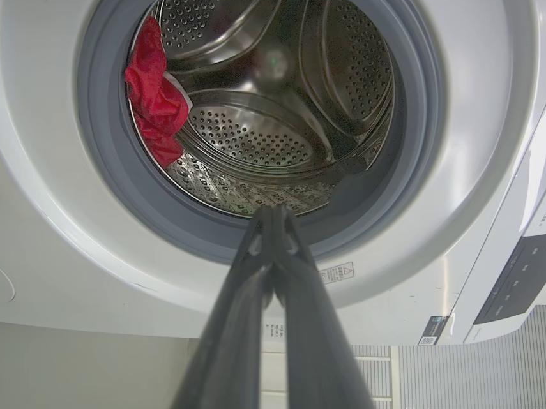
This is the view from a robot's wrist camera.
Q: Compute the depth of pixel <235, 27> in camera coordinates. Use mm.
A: It's about 592 mm away.
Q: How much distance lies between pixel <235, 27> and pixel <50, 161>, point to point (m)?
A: It comes to 0.421 m.
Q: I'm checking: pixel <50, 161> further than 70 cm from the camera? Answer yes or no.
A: no
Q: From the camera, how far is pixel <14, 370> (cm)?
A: Pixel <14, 370> sits about 58.7 cm away.
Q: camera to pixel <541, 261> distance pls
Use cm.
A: It's about 36.7 cm away.
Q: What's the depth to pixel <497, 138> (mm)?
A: Around 284 mm.
